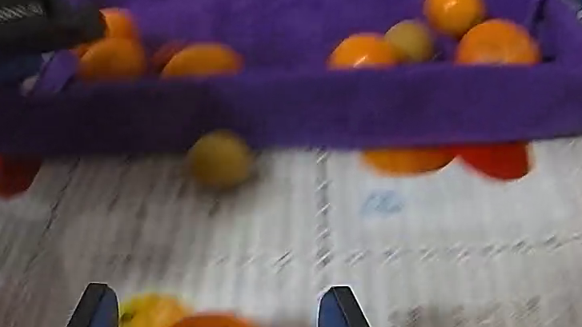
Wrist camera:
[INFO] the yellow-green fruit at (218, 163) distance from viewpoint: 20.5 cm.
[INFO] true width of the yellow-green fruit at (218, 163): 2.8 cm.
